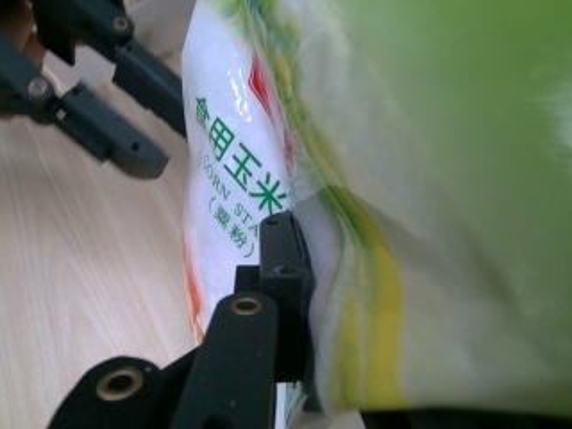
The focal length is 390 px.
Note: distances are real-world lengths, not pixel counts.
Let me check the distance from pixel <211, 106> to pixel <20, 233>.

18.6cm

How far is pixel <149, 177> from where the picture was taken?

14.4cm

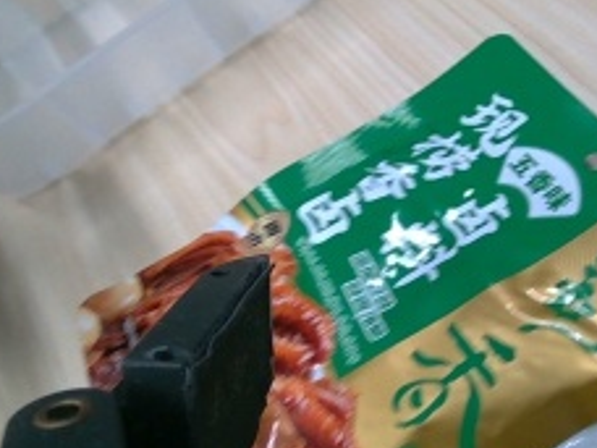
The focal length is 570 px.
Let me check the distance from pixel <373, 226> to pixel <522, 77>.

9.0cm

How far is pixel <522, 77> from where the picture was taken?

22.9cm

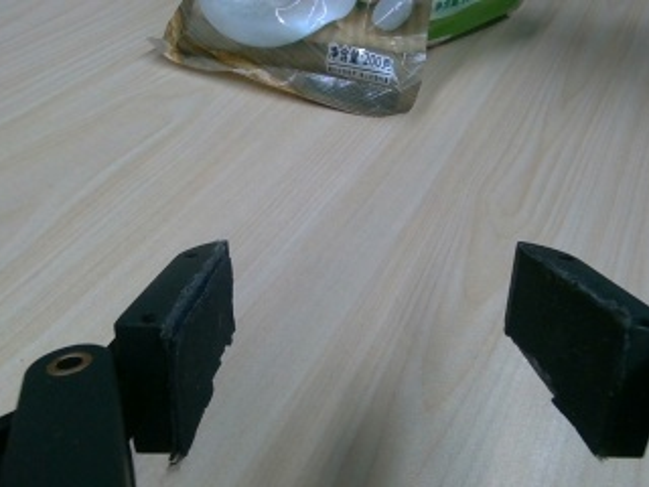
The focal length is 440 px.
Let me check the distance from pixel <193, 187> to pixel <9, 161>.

8.2cm

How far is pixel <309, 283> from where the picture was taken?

16.4cm

